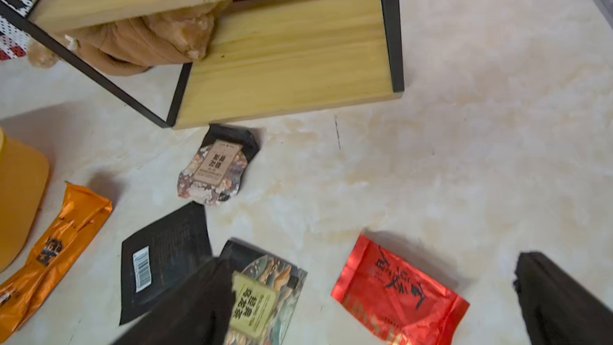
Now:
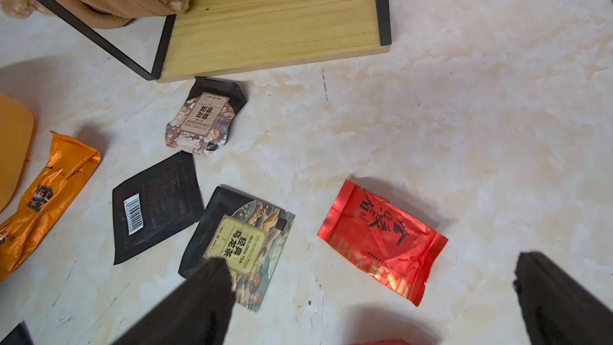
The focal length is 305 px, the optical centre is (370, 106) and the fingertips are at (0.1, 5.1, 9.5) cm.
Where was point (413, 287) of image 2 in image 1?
out of view
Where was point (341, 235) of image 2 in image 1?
[356, 296]
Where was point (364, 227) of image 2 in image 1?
[380, 288]
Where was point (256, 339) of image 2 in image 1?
out of view
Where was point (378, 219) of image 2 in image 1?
[394, 279]
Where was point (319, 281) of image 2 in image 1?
out of view
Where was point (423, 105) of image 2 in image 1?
[438, 154]
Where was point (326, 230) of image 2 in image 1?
[340, 291]
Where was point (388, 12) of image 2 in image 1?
[400, 59]
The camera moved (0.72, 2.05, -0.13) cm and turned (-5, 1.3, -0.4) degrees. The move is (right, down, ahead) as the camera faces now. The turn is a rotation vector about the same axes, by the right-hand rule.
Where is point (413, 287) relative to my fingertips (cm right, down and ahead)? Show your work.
In image 1: out of view, so can't triangulate
Depth ≈ 25.1 cm
Right of the camera ≈ 3.5 cm
Down from the camera ≈ 13.9 cm
From the fingertips = (right, down, depth) − fingertips = (3.5, 13.9, 25.1) − (0.1, 5.1, 9.5) = (3.4, 8.8, 15.6) cm
If I closed now, would that point be between the fingertips? no
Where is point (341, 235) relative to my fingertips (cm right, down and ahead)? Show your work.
In image 1: (356, 296)
Lens distortion: small, but non-square pixels can throw off triangulation
Depth ≈ 27.8 cm
Right of the camera ≈ -2.6 cm
Down from the camera ≈ 11.0 cm
From the fingertips = (right, down, depth) − fingertips = (-2.6, 11.0, 27.8) − (0.1, 5.1, 9.5) = (-2.7, 5.9, 18.3) cm
If I closed now, would that point be between the fingertips? no
